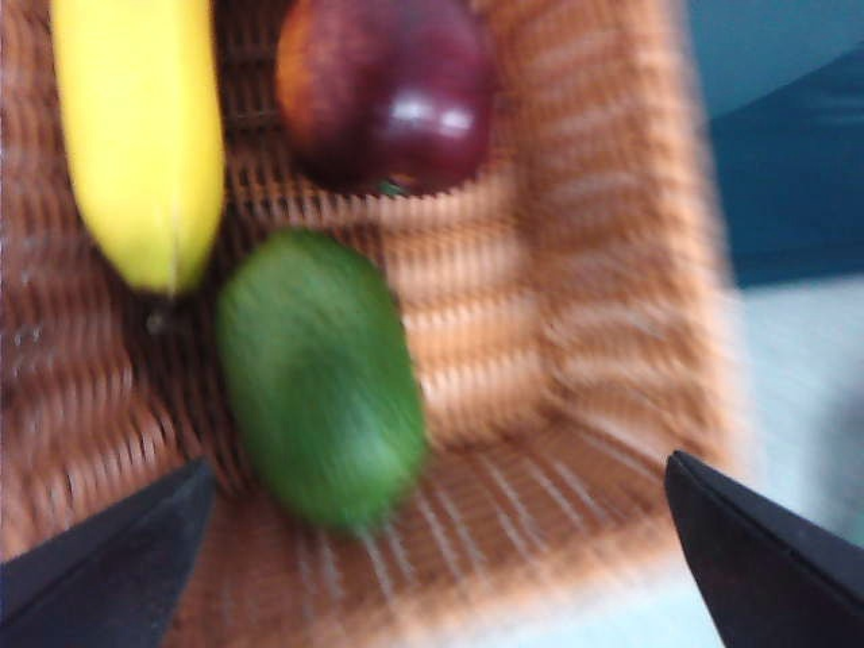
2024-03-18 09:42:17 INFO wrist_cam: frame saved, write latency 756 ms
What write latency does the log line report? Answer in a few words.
756 ms
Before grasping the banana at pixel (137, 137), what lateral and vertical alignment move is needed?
3.0 inches left and 2.4 inches up
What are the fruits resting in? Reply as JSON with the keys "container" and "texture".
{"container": "basket", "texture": "woven"}
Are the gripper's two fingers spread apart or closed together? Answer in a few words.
Spread apart
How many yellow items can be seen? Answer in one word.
One
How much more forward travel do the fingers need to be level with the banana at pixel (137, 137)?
2.2 inches
